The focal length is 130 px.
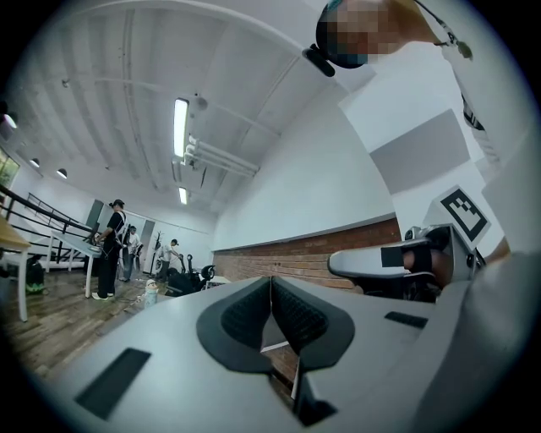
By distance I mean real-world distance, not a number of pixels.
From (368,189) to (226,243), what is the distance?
10.037 feet

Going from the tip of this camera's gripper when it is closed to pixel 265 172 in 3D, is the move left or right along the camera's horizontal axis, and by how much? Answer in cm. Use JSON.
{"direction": "left", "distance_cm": 11.3}

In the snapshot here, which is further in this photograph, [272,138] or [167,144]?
[167,144]

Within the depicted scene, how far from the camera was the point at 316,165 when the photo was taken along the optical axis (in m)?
1.11

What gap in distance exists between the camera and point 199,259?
503.8 cm

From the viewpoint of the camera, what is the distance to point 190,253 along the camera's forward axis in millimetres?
4914

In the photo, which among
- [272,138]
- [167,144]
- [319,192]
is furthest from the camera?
[167,144]

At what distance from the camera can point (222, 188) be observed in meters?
3.90

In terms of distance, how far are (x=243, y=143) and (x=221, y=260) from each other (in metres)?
3.29

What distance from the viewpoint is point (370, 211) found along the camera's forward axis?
0.62m

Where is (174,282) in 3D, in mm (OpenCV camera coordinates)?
(-1853, 1302, 1928)

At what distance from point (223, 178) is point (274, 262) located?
2887 millimetres

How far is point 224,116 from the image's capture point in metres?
1.87

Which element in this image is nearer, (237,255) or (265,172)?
(265,172)

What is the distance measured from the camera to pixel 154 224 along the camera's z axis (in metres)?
4.33

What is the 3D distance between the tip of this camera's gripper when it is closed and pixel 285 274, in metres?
1.30

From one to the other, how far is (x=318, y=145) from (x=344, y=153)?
14.98 inches

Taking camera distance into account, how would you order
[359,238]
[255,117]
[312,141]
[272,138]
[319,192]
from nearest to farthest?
[359,238] < [319,192] < [312,141] < [255,117] < [272,138]

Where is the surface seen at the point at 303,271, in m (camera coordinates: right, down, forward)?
(0.294, 0.522, 1.095)

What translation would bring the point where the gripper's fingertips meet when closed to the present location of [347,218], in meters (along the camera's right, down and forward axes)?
(0.479, -0.032, 0.636)

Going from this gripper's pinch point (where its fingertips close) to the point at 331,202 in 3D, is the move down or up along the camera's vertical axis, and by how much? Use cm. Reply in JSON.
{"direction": "up", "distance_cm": 14.7}

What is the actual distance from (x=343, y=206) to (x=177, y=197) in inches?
253.65

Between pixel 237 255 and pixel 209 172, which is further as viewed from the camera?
pixel 209 172

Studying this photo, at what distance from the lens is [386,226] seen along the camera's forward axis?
62.6 cm

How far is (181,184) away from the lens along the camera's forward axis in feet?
11.55

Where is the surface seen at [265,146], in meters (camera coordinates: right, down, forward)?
(-0.106, -1.390, 2.391)

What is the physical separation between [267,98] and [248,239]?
2.25m
